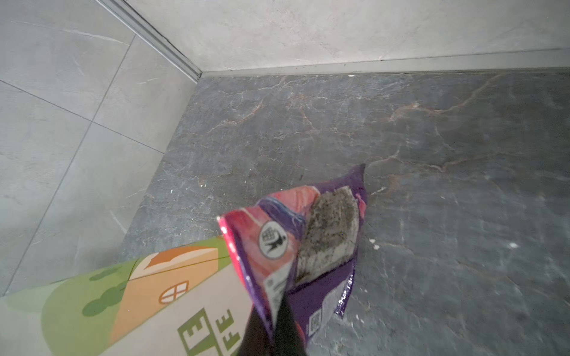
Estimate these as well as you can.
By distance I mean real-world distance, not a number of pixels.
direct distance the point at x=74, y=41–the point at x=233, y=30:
42.1 centimetres
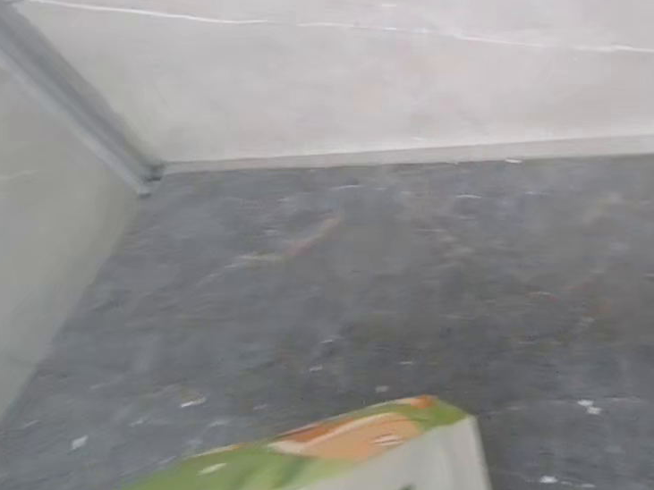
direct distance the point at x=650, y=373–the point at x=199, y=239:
52.8 centimetres
